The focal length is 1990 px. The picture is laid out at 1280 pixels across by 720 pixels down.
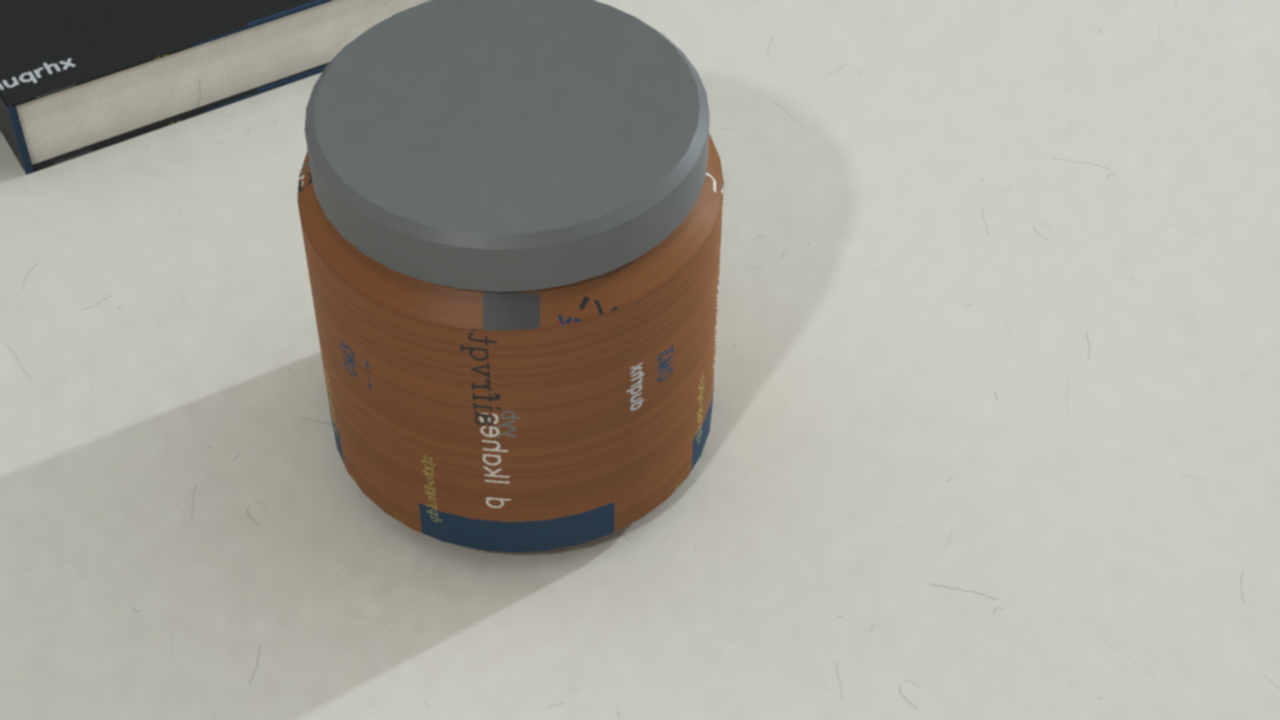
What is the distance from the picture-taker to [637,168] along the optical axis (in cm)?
38.5

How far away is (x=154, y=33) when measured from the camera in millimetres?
529

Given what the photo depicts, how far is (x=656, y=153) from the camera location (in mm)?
388

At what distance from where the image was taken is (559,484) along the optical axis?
41.7cm

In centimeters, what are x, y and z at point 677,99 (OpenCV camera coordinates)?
(0.8, -5.2, 39.9)

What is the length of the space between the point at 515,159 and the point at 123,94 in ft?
0.601

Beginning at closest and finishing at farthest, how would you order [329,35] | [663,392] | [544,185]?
[544,185] → [663,392] → [329,35]

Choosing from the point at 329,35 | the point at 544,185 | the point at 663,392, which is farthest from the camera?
the point at 329,35

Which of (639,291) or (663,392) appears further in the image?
(663,392)

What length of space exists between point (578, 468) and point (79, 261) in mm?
162

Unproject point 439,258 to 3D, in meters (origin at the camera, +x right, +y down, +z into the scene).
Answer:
(-0.038, -0.019, 0.376)

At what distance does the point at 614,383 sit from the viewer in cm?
40.1

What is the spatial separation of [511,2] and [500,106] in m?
0.035

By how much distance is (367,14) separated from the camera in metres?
0.554

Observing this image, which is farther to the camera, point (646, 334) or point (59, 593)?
point (59, 593)

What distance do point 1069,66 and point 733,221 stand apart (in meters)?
0.117

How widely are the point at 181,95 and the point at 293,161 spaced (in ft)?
0.123

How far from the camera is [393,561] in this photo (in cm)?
43.8

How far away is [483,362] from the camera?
389 mm

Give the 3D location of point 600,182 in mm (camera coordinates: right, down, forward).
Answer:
(-8, -34, 382)

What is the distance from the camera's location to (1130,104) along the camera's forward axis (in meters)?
0.549

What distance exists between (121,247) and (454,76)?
0.466 ft
